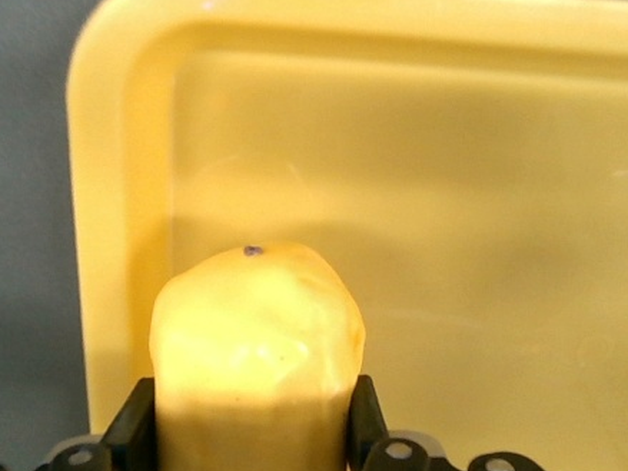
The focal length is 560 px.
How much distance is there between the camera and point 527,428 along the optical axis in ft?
0.80

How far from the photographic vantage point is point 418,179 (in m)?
0.19

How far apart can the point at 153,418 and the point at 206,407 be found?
0.02 meters

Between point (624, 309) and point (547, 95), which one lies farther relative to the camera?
point (624, 309)

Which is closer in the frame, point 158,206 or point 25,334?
point 158,206

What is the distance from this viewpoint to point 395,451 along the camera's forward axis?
0.12 metres

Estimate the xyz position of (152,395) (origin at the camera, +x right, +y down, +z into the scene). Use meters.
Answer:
(-0.043, 0.042, 0.146)

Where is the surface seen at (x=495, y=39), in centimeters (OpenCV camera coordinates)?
(5.2, -5.6, 15.7)

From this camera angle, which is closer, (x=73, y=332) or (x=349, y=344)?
(x=349, y=344)

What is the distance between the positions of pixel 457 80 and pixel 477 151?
25mm

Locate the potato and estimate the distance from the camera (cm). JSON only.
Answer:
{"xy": [255, 371], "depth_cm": 13.3}

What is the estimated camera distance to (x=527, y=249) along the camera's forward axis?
0.684 ft

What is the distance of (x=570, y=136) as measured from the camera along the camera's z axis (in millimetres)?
193

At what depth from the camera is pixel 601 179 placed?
20.1 cm

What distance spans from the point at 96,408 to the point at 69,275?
0.153 ft

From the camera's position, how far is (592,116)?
0.627 feet

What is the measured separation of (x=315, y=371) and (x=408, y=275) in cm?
7.9

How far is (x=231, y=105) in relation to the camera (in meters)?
0.17
